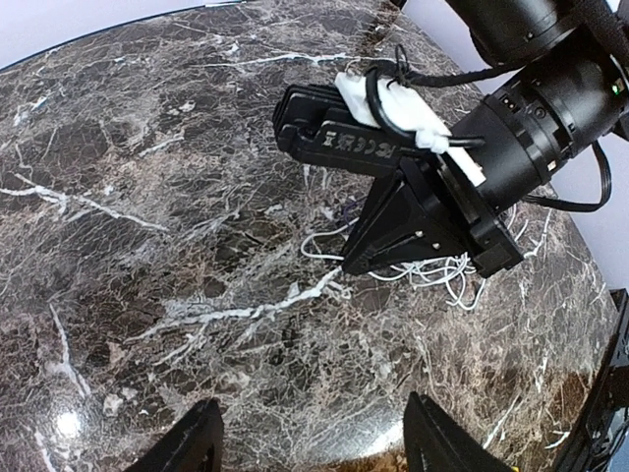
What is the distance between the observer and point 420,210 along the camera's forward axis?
159mm

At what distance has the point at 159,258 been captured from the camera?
22.9 centimetres

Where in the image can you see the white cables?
[431, 272]

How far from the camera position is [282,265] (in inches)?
10.07

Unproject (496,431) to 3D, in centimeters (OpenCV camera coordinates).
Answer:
(18.2, 18.5, 25.0)

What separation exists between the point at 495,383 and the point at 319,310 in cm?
19.4

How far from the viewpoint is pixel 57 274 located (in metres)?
0.199

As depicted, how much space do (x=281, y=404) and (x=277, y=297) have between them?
7.8 cm

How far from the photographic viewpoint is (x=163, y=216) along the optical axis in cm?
24.2

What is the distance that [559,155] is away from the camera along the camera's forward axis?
134mm

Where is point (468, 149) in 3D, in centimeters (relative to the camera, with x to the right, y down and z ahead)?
(8.1, -4.4, 15.2)

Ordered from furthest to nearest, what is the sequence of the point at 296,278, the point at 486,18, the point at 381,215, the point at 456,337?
the point at 456,337, the point at 296,278, the point at 381,215, the point at 486,18

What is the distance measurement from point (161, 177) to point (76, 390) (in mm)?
175

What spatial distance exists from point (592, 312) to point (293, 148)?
50.3 centimetres

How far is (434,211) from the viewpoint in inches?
6.19

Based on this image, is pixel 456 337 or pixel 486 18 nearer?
pixel 486 18

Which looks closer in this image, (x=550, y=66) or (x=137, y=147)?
(x=550, y=66)

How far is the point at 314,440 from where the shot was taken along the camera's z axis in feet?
0.690
